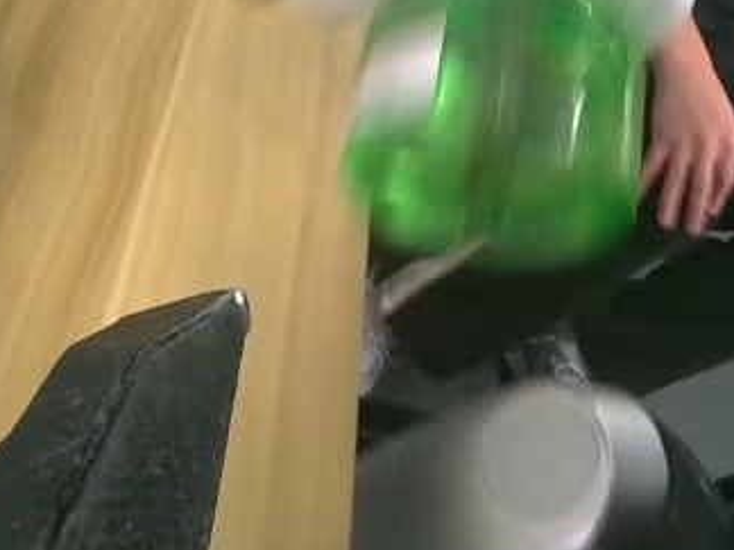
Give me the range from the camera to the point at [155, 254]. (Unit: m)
That's 0.364 m.

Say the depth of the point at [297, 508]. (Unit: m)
Its depth is about 0.333 m.

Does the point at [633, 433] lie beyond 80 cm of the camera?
No.

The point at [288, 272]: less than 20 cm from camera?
No.

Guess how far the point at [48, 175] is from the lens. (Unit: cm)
36.2 cm.

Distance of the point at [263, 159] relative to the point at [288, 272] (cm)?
About 6.2 cm, straight-line.

